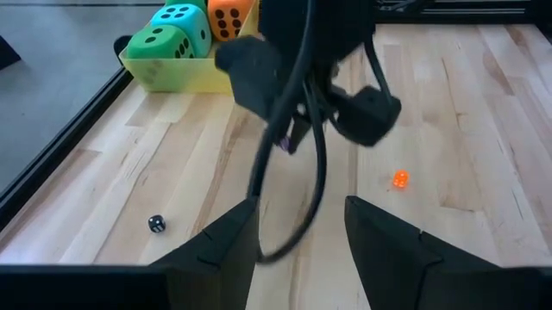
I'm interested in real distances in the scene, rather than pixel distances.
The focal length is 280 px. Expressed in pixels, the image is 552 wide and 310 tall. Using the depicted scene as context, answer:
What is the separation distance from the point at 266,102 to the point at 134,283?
17.9 cm

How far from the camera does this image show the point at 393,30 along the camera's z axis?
545 millimetres

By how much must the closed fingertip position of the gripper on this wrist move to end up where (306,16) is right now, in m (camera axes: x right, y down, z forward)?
(0.005, -0.093, 0.036)

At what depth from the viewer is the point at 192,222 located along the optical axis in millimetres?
311

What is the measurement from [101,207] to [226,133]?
18.0 centimetres

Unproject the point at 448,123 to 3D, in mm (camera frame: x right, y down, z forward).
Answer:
(231, -46, 375)

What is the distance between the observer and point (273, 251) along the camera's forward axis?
0.929 ft

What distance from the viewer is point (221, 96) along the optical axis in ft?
1.494

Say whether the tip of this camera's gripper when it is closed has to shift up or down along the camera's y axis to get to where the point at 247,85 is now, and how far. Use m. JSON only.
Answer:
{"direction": "up", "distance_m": 0.072}

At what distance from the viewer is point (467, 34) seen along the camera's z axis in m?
0.514

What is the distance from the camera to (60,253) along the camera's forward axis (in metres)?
0.300

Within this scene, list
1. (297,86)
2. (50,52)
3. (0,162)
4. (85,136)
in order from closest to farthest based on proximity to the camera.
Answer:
1. (297,86)
2. (85,136)
3. (0,162)
4. (50,52)

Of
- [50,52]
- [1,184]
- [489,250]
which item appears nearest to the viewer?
[489,250]

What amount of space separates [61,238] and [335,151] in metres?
0.336

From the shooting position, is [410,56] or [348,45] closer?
[348,45]

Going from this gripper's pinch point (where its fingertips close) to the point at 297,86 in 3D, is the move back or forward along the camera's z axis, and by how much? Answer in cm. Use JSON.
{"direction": "forward", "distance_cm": 7.6}

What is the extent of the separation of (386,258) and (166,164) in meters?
0.344

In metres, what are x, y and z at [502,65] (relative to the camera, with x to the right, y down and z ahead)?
(0.363, -0.150, 0.448)

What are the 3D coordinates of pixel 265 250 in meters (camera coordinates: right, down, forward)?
(-0.013, 0.095, 0.285)

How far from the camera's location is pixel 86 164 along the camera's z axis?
381mm

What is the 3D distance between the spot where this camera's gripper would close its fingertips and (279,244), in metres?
0.191

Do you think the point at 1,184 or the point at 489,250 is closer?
the point at 489,250

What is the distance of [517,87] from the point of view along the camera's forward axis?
0.410 metres

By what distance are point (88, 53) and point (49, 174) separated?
263.7 centimetres

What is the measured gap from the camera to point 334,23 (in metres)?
0.146

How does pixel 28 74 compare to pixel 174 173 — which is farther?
pixel 28 74

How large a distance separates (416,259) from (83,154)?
17.88 inches
